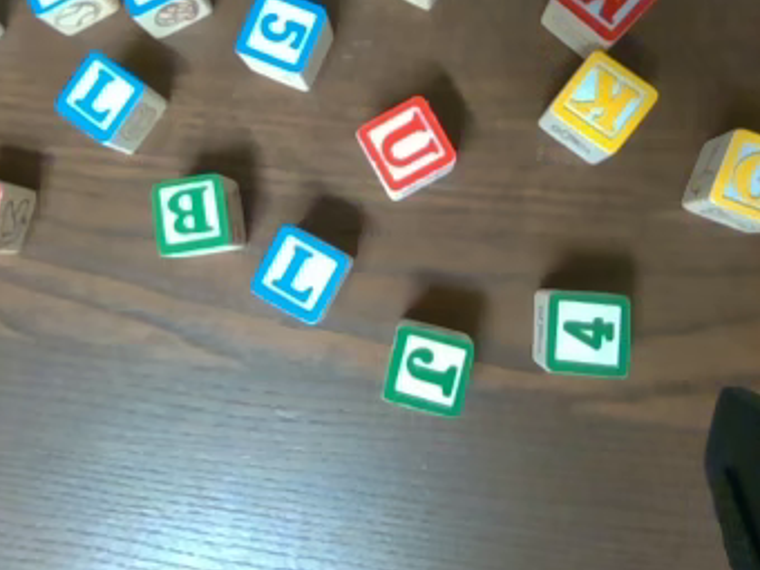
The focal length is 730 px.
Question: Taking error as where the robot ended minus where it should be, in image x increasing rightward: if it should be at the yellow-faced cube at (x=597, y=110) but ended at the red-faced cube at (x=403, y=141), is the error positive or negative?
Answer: negative

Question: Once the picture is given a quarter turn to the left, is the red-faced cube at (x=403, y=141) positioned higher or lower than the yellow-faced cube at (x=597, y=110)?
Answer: lower

